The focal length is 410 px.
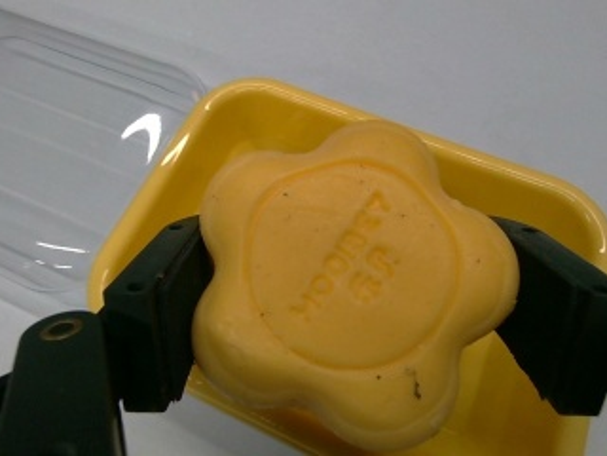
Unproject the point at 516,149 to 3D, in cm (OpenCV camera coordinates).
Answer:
(8.5, -3.1, 16.2)

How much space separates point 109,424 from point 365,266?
41 mm

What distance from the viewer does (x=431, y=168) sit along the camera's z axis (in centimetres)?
7.6

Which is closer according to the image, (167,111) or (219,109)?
(219,109)

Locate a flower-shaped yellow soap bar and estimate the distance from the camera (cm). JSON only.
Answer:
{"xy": [349, 285], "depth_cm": 6.7}

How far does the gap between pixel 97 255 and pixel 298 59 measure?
12.0cm

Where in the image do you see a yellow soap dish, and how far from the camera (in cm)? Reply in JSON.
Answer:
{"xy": [535, 194], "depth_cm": 11.7}

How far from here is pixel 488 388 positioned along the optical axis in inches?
4.85

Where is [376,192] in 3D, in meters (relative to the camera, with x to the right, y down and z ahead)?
(0.012, -0.006, 0.069)

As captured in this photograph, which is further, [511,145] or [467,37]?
[467,37]

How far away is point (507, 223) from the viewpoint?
0.089m

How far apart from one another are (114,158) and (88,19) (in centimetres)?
8.1

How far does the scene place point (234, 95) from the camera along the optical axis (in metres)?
0.132

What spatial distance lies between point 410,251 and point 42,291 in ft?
0.451

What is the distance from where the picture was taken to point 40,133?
17.3 centimetres

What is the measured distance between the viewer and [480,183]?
12.2cm

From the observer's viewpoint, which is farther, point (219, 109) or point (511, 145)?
point (511, 145)

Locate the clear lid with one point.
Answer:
[23, 162]

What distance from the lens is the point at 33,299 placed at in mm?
146

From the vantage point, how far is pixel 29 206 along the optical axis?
0.526ft
